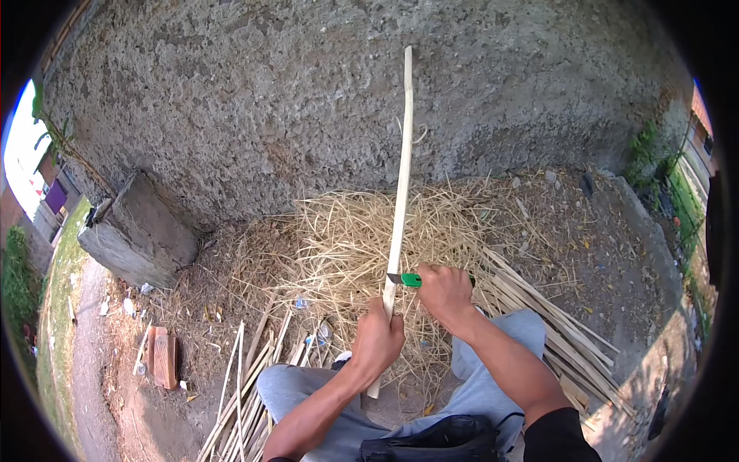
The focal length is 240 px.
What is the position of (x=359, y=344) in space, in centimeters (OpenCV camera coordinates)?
(-0.4, 16.5, 31.9)

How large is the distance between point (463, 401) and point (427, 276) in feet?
0.932

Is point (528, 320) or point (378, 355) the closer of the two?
point (378, 355)

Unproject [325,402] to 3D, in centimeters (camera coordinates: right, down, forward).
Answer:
(-5.3, 25.1, 28.0)

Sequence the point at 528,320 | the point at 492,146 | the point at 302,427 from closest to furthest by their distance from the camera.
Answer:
the point at 302,427 → the point at 528,320 → the point at 492,146

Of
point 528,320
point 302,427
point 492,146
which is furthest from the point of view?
point 492,146

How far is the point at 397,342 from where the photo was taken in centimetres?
31.2

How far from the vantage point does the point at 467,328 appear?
0.326 metres

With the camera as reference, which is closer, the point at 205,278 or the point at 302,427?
the point at 302,427

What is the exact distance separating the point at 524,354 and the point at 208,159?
1118 mm

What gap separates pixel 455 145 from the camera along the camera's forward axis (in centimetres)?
92.0

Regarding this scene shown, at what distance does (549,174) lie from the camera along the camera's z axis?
102.3 cm

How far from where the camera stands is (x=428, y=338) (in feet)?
2.445

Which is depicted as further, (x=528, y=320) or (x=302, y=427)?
(x=528, y=320)

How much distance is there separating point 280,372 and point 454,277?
1.132ft

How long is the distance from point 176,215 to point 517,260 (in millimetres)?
1646

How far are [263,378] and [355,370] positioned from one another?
201 mm

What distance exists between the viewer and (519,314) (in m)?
0.372

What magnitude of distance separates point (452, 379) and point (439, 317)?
54.8 cm

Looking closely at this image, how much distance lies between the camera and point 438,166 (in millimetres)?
1013

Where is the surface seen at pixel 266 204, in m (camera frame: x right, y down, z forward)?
(-0.441, -0.126, 1.040)

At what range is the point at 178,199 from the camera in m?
0.873

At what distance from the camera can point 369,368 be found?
0.292 meters
